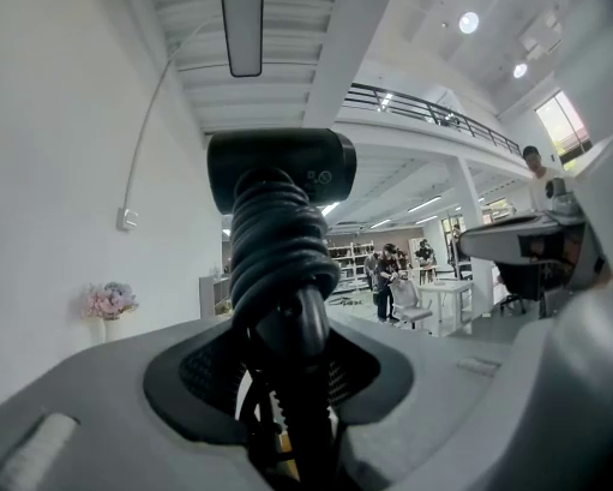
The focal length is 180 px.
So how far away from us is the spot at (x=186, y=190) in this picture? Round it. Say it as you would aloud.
One hundred twenty-four centimetres.
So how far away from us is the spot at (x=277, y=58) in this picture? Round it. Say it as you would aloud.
Ninety-three centimetres.
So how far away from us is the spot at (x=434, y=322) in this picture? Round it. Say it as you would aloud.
Three hundred three centimetres.
